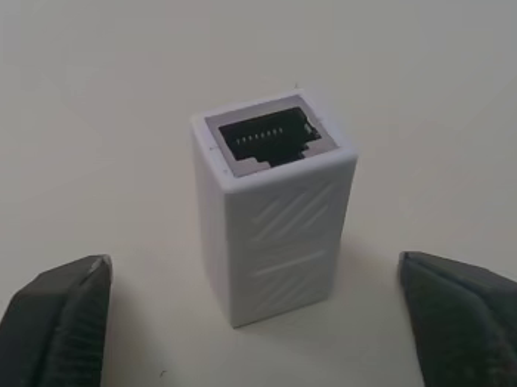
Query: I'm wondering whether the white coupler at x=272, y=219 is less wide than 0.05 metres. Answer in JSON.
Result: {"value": true}
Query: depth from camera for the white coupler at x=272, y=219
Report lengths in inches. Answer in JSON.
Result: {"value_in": 3.4}
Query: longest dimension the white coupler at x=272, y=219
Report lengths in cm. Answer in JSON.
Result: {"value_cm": 3.6}
